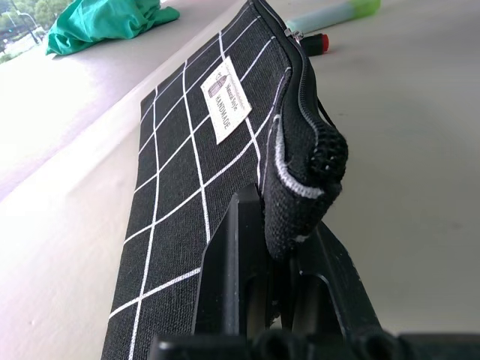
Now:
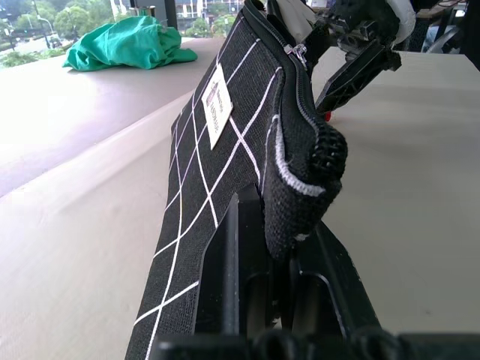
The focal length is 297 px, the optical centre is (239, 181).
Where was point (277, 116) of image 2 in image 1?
on the gripper
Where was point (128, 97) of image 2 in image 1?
[115, 70]
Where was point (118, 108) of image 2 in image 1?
[107, 83]
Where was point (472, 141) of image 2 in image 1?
out of view
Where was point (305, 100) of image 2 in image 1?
on the gripper
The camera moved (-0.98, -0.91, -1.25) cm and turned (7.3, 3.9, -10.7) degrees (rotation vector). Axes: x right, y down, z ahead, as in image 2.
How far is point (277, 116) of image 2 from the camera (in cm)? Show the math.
Match in image 1: it moves with the camera, so can't triangulate
Depth ≈ 8.0 cm
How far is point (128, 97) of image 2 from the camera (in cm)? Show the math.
Match in image 1: (115, 70)
Lens distortion: small
Corrected for the turn = (115, 70) rotated by (-7.3, -3.9, 10.7) degrees = (116, 86)
Shift in x = 116 - 128 = -12 px
Pixels from centre = 116 - 239 = -123 px
Depth = (focal length · move right - pixels from centre · move ahead) / shift = (297 · (-0.98) - (-123) · (-1.25)) / (-12) = (-291.06 - 153.75) / (-12) = -444.81 / (-12) = 37.1 cm
